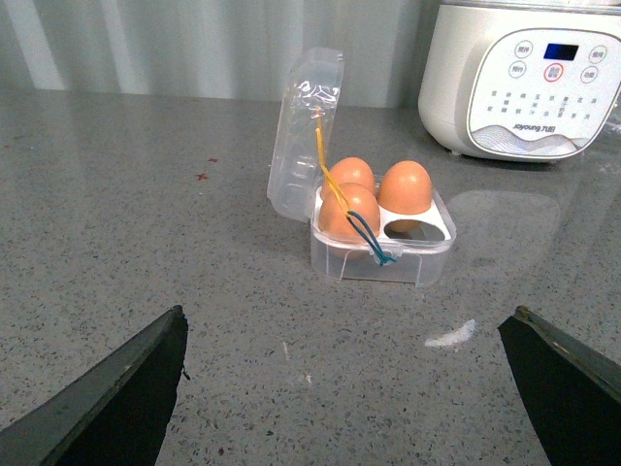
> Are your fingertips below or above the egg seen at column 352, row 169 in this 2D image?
below
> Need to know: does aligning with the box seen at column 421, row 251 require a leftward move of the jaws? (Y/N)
N
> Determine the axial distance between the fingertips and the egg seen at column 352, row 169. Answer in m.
around 0.199 meters
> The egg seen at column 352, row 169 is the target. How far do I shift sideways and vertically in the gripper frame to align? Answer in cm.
2.4 centimeters to the right / 3.1 centimeters down
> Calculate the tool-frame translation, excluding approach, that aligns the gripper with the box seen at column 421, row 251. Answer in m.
0.064 meters to the right / 0.064 meters down
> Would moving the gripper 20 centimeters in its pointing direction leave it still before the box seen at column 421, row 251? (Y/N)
N
